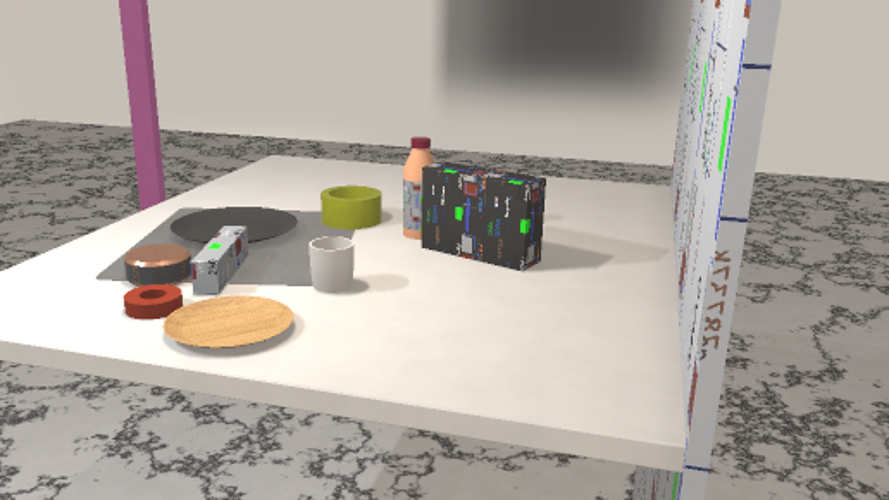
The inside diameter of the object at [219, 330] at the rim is 14.2 cm.
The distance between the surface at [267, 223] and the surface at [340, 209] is 12.5 cm.
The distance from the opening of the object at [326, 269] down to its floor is 5.6 cm.
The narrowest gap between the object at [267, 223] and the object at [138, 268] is 7.2 cm.
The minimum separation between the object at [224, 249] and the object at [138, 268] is 2.1 cm.
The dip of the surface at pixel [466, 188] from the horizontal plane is 90 degrees.
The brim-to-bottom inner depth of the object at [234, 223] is 1.2 cm.
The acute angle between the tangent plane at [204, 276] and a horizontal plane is 90 degrees.
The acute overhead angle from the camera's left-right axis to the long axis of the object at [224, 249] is 90 degrees.
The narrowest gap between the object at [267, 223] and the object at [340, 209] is 4.5 cm.
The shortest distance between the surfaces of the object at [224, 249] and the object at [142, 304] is 2.3 cm.
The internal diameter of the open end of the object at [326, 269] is 5.2 cm.
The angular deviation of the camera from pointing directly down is 71 degrees.
